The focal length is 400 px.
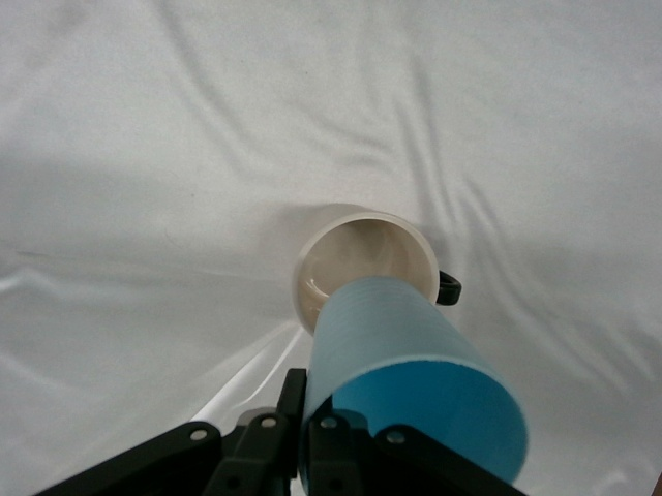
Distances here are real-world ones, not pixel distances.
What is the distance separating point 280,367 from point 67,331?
0.561 ft

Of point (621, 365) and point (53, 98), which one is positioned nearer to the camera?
point (53, 98)

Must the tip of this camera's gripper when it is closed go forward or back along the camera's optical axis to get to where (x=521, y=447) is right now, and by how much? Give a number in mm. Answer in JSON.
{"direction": "back", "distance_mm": 27}

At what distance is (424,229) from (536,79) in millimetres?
151

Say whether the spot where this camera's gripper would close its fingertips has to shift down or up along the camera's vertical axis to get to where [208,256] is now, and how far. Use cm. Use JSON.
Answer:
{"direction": "up", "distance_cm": 5.9}

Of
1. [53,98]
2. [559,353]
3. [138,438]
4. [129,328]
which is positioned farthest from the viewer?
[559,353]

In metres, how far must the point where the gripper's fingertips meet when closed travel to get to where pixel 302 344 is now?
0.18

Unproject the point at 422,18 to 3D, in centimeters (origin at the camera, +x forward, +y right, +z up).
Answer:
(30.0, 6.7, 17.7)

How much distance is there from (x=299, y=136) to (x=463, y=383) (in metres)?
0.21

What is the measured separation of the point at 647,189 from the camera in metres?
0.36

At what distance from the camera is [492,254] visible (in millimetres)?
350

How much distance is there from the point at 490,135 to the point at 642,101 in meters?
0.14

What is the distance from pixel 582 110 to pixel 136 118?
13.99 inches

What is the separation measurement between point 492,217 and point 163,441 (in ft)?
1.01

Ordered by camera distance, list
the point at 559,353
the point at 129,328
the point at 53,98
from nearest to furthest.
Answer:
the point at 53,98 < the point at 129,328 < the point at 559,353

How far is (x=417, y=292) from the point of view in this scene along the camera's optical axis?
198 millimetres

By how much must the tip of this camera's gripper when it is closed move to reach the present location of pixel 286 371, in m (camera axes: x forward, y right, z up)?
(0.181, -0.031, -0.041)

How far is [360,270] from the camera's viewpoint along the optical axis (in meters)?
0.32

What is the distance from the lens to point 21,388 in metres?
0.32

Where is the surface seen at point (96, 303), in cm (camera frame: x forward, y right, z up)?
(31.1, -18.6, -4.0)

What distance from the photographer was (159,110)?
288 millimetres

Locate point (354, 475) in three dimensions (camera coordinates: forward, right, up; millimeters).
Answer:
(89, 4, -50)

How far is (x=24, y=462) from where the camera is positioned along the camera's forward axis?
1.085 feet

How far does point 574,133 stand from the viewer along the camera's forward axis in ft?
1.10

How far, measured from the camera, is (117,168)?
0.959ft

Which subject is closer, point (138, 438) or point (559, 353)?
point (138, 438)

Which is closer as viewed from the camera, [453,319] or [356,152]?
[356,152]
